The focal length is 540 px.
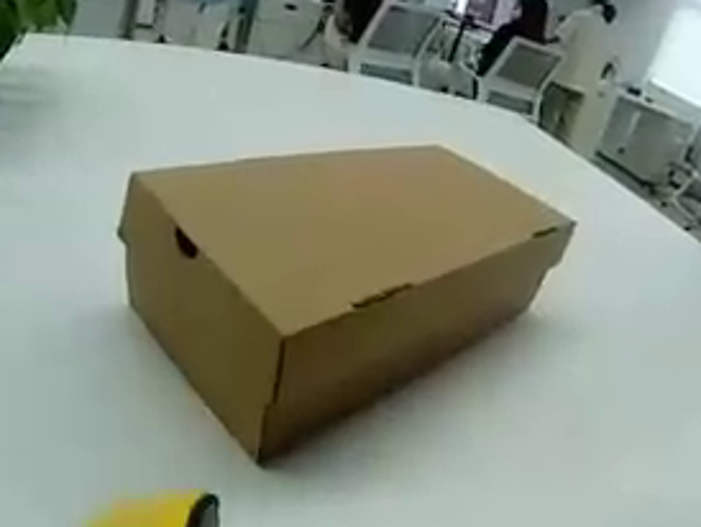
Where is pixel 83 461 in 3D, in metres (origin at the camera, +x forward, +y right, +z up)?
(0.233, -0.137, -0.096)

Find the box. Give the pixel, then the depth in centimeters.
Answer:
(338, 285), 25.4 centimeters

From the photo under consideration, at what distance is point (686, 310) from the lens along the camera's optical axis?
54.0 cm

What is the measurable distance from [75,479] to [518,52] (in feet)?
10.901

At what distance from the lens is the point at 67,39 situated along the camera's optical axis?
35.07 inches

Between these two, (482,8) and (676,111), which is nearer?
(482,8)

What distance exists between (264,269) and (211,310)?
0.112ft

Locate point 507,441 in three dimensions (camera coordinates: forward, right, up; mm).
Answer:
(313, 95, -112)

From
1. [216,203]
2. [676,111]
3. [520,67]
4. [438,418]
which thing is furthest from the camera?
[676,111]

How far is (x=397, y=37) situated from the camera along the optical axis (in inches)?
102.90

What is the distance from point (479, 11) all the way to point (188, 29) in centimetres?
200.4

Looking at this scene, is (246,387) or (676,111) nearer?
(246,387)

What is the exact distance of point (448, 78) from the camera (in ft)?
10.879

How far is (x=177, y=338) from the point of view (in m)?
0.293

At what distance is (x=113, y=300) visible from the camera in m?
0.341

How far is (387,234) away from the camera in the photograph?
31.2 centimetres

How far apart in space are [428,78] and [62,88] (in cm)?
281.9

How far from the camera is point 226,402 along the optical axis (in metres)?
0.266
